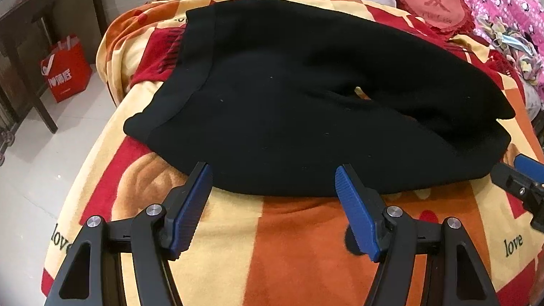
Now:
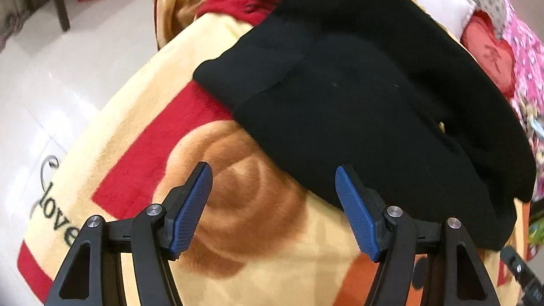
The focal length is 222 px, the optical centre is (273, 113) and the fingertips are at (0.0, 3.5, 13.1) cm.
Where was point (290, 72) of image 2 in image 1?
[185, 105]
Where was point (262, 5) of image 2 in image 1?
[169, 62]
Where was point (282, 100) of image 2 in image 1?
[176, 127]
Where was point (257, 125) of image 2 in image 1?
[163, 149]
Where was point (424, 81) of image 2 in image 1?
[325, 61]
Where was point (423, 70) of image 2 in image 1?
[316, 53]
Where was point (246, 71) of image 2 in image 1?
[153, 116]
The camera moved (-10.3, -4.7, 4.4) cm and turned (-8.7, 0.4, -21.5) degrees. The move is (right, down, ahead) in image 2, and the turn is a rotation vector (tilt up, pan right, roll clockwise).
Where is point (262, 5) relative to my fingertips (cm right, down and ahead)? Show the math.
In image 1: (169, 62)
Lens distortion: too large to triangulate
Estimated depth ≈ 24.9 cm
Right of the camera ≈ -1.3 cm
Down from the camera ≈ -13.3 cm
From the fingertips = (right, down, depth) - fingertips = (-1.3, -13.3, 24.9) - (0.0, 3.5, 13.1) = (-1.3, -16.8, 11.8) cm
Would the fingertips close on that exact spot? no
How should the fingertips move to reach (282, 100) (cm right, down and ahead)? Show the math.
In image 1: (176, 127)
Lens distortion: too large to triangulate
Estimated depth ≈ 17.2 cm
Right of the camera = (x - centre x) * depth / focal length = (282 - 273) * 17.2 / 222 = 0.7 cm
Down from the camera = (y - centre y) * depth / focal length = (100 - 113) * 17.2 / 222 = -1.0 cm
From the fingertips = (right, down, depth) - fingertips = (0.7, -1.0, 17.2) - (0.0, 3.5, 13.1) = (0.7, -4.5, 4.1) cm
Would the fingertips close on that exact spot? no
